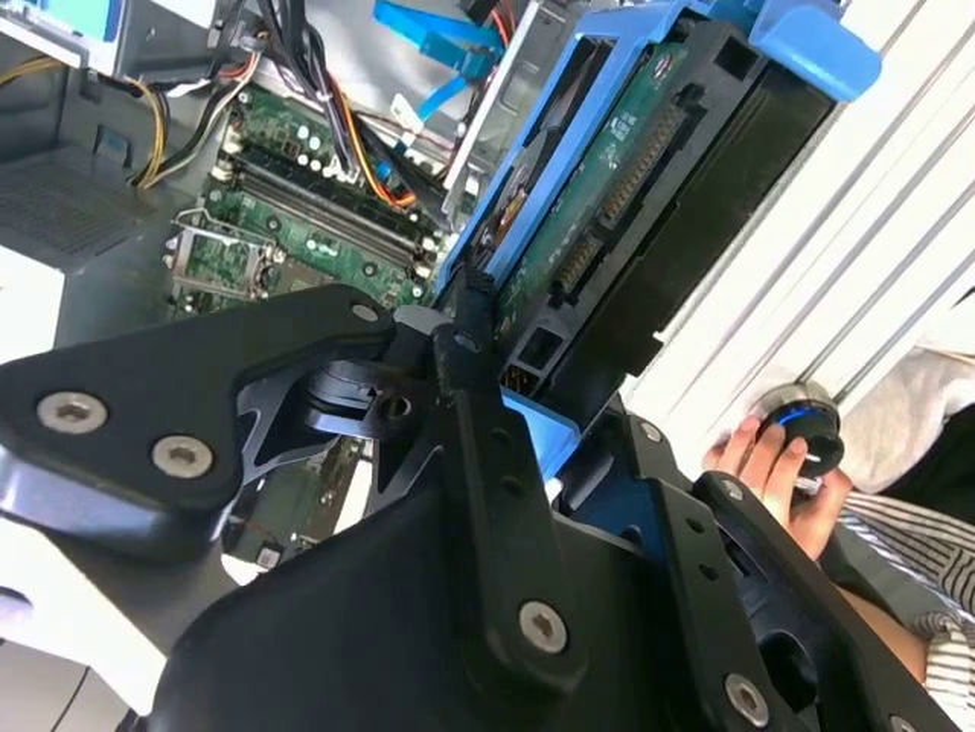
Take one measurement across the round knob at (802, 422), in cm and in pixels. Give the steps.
Real span ≈ 7.3 cm
Endpoints: (773, 392), (840, 460)
Span in pixels = √((840 - 773)² + (460 - 392)²) = 95 px
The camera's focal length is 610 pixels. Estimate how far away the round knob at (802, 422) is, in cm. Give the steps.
Distance from the camera = focal length × real span / span in pixels = 610 × 7.3 / 95 = 46.9 cm
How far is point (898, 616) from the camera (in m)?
0.683
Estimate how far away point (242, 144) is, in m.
0.401
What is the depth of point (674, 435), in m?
0.532
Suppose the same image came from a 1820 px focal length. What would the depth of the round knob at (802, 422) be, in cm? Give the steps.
Distance from the camera = focal length × real span / span in pixels = 1820 × 7.3 / 95 = 139.9 cm
